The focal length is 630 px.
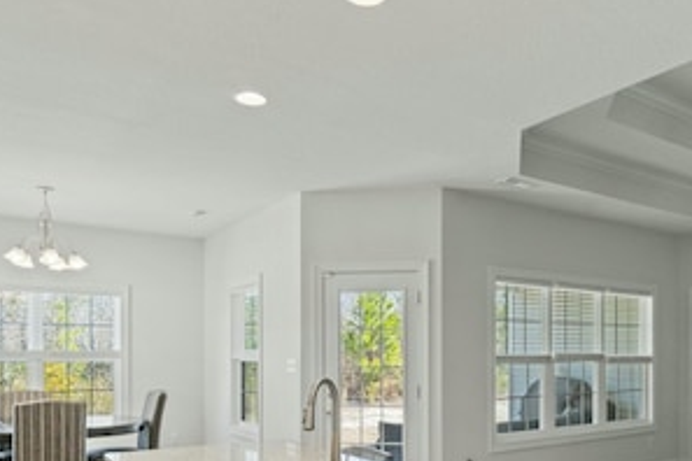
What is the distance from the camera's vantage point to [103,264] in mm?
7265

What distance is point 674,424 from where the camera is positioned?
6.34 m

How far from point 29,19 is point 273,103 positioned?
1.15 m

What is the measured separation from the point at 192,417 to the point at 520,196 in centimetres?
455

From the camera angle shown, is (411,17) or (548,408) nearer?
(411,17)

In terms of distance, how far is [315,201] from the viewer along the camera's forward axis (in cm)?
546

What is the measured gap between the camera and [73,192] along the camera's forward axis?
5704 millimetres

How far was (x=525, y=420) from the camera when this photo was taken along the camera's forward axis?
17.7 ft

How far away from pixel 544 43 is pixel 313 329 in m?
3.14

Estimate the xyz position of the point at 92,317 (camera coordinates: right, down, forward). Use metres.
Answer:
(-2.68, 1.00, 7.16)

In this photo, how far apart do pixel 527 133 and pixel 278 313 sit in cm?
262

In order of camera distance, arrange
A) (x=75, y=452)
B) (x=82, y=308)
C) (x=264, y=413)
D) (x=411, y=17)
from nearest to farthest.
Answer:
(x=411, y=17)
(x=75, y=452)
(x=264, y=413)
(x=82, y=308)

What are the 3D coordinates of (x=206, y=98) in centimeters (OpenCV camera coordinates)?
(-69, -64, 355)

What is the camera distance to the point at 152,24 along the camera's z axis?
2.80m

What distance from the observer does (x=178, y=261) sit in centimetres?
764

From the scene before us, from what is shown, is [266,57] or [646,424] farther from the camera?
[646,424]

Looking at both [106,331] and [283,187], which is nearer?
[283,187]

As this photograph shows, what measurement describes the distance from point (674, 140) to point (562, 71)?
7.19 feet

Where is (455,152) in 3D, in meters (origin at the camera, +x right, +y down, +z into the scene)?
(0.75, -0.49, 4.28)

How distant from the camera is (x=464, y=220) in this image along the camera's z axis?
17.3 ft

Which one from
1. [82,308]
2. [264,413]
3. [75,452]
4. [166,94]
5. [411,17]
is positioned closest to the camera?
[411,17]

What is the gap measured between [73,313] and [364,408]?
3648 mm

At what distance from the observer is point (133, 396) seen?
23.4 ft
